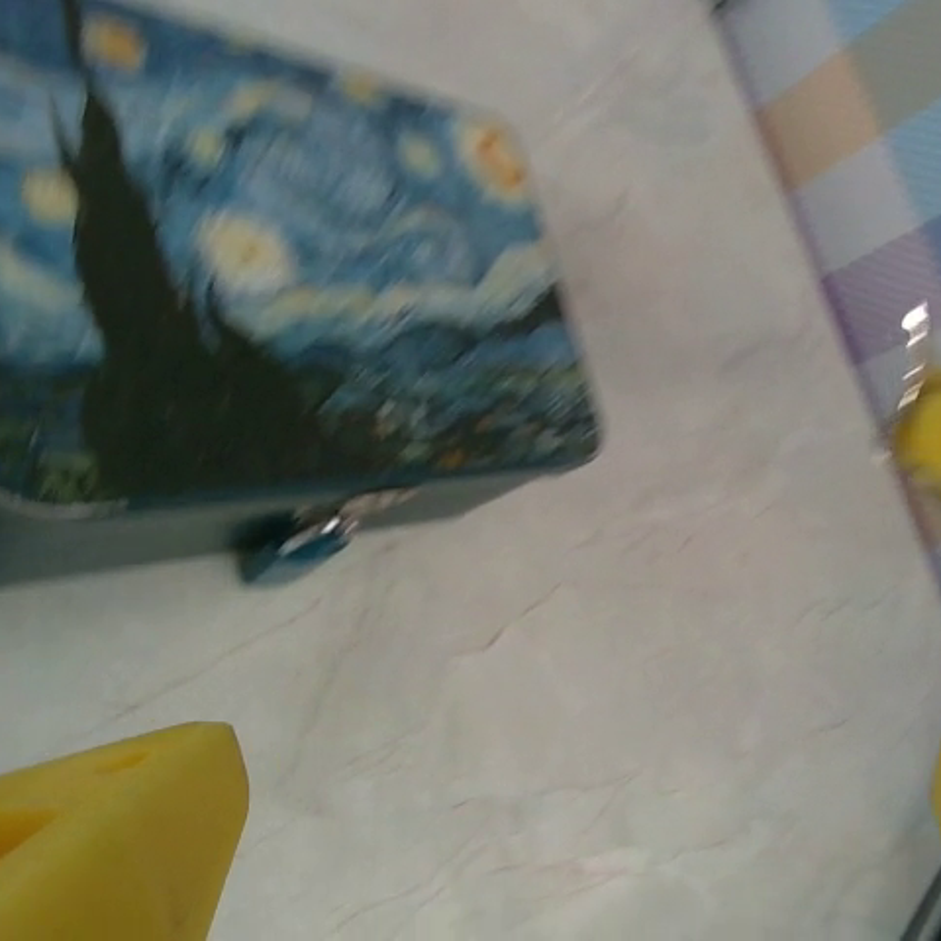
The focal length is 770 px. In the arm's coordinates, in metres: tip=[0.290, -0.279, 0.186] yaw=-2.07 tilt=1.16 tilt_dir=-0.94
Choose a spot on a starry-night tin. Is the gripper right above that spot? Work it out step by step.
Starry-night tin: at (263, 295)
Spot straight below the gripper: (132, 845)
Gap right in the picture ~ -0.026 m, after correcting for the viewing angle (in raw pixels, the point is right of the landing spot)
Gap up in the picture ~ 0.115 m
Picture right, in the arm's axes = (cos(yaw), sin(yaw)) = (cos(-2.07), sin(-2.07)) = (-0.479, -0.878)
Picture up, in the arm's axes = (-sin(yaw), cos(yaw)) = (0.878, -0.479)
Move = gap right * picture right + gap up * picture up = -0.026 * (-0.479, -0.878) + 0.115 * (0.878, -0.479) = (0.113, -0.032) m
New position = tip + move = (0.290, -0.279) + (0.113, -0.032) = (0.403, -0.311) m
Length of the move = sqrt(0.113**2 + (-0.032)**2) = 0.117 m
Lined up (within 0.02 m)? 0.117 >= 0.02, so no
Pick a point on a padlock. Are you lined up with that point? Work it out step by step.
Padlock: at (310, 540)
Spot straight below the gripper: (132, 845)
Gap right in the picture ~ 0.015 m
Gap up in the picture ~ 0.079 m
Picture right, in the arm's axes = (cos(yaw), sin(yaw)) = (cos(-2.07), sin(-2.07)) = (-0.479, -0.878)
Picture up, in the arm's axes = (-sin(yaw), cos(yaw)) = (0.878, -0.479)
Move = gap right * picture right + gap up * picture up = 0.015 * (-0.479, -0.878) + 0.079 * (0.878, -0.479) = (0.062, -0.051) m
New position = tip + move = (0.290, -0.279) + (0.062, -0.051) = (0.352, -0.330) m
Length of the move = sqrt(0.062**2 + (-0.051)**2) = 0.080 m
Lined up (within 0.02 m)? 0.080 >= 0.02, so no
